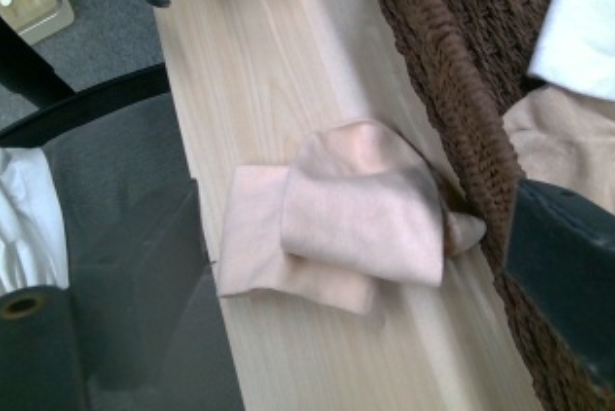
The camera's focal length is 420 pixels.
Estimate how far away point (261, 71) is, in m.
0.29
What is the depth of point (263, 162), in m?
0.27
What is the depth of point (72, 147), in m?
0.40
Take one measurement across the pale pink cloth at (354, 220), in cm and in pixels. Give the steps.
True span ≈ 11.2 cm
Endpoints: (343, 309), (368, 121)
Apparent span = √((368 − 343)² + (309 − 121)²) = 190 px
